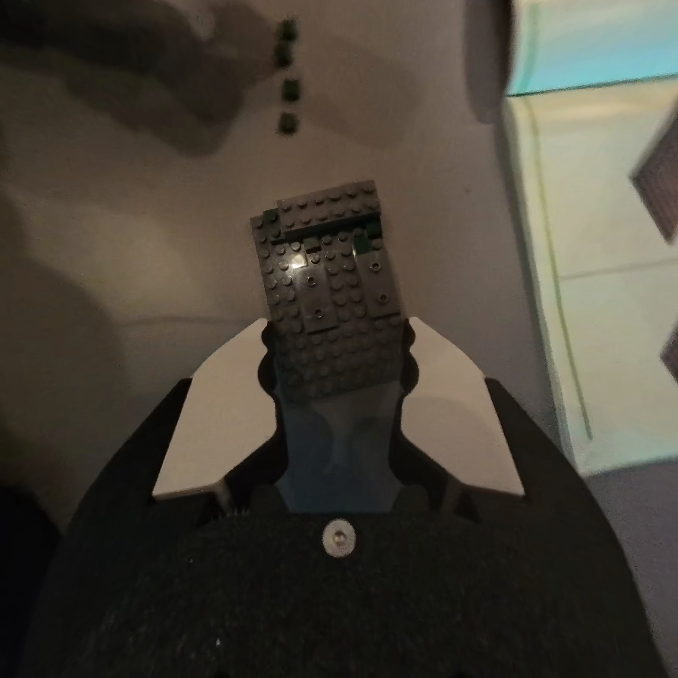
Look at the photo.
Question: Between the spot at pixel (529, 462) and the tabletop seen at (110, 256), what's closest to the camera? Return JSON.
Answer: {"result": "spot at pixel (529, 462)"}

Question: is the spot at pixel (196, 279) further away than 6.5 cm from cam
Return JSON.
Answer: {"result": true}

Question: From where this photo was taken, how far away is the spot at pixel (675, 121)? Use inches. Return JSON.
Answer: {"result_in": 5.9}

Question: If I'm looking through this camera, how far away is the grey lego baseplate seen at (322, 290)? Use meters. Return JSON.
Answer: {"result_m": 0.142}

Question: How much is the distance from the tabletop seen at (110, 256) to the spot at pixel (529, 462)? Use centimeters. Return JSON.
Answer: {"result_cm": 19.3}

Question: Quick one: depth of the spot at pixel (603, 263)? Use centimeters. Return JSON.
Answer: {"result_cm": 14.8}

